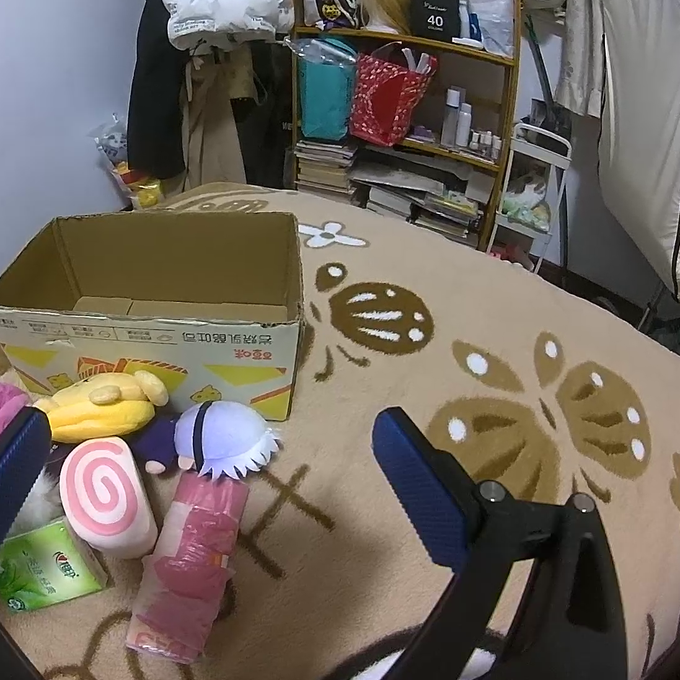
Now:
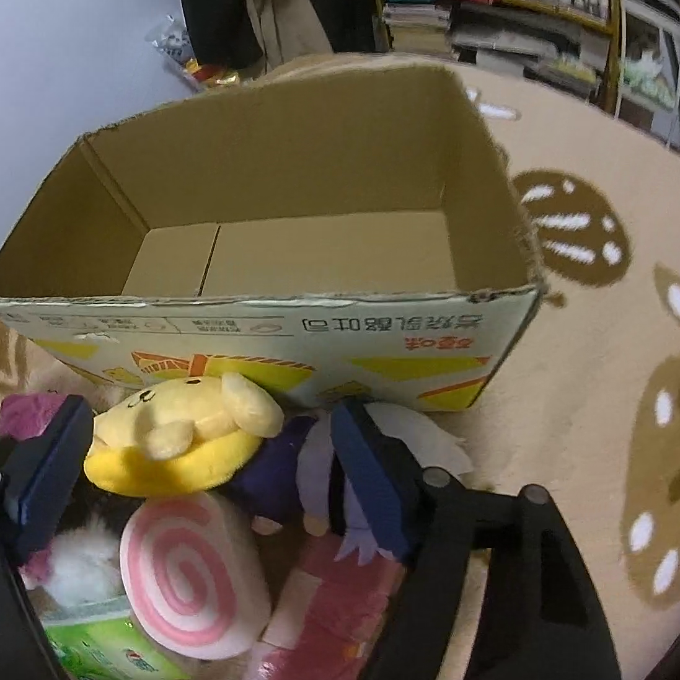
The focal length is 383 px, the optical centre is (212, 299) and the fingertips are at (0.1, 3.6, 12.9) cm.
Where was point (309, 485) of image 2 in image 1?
[181, 438]
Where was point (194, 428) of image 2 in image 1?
[118, 389]
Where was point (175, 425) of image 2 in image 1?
[107, 388]
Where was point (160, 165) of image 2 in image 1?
[102, 251]
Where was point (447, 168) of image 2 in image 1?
[287, 278]
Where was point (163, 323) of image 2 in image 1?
[110, 332]
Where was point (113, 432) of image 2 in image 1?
[63, 398]
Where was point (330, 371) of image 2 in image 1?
[196, 375]
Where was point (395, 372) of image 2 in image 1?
[232, 377]
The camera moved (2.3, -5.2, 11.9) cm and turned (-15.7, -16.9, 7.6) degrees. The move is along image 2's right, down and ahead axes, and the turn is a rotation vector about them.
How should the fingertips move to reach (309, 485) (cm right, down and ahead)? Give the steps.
Match in image 1: (181, 438)
Lens distortion: noticeable, but triangulation still works here
Corrected for the turn = (181, 438) rotated by (15.7, 16.9, -7.6) degrees = (306, 324)
Shift in y = 324 - 485 = -161 px
Pixels from centre = 324 - 299 = 25 px
Depth = (focal length * move down - pixels from centre * move ahead) / shift = (383 * (-5.2) - 25 * 11.9) / (-161) = (-1991.6 - 297.5) / (-161) = -2289.1 / (-161) = 14.2 cm
Right of the camera ~ 4.0 cm
Down from the camera ~ 7.7 cm
From the fingertips = (right, down, depth) - fingertips = (4.0, 7.7, 14.2) - (0.1, 3.6, 12.9) = (3.9, 4.1, 1.3) cm
Would closing now pinch that exact spot? no
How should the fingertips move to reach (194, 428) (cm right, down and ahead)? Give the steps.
Match in image 1: (118, 389)
Lens distortion: small
Corrected for the turn = (118, 389) rotated by (15.7, 16.9, -7.6) degrees = (239, 285)
Shift in y = 285 - 428 = -143 px
Pixels from centre = 285 - 299 = -14 px
Depth = (focal length * move down - pixels from centre * move ahead) / shift = (383 * (-5.2) - (-14) * 11.9) / (-143) = (-1991.6 - (-166.6)) / (-143) = -1825 / (-143) = 12.8 cm
Right of the camera = (x - centre x) * depth / focal length = (194 - 212) * 12.8 / 383 = -0.6 cm
Down from the camera = (y - centre y) * depth / focal length = (428 - 299) * 12.8 / 383 = 4.3 cm
From the fingertips = (right, down, depth) - fingertips = (-0.6, 4.3, 12.8) - (0.1, 3.6, 12.9) = (-0.7, 0.7, -0.1) cm
Would closing now pinch that exact spot? yes
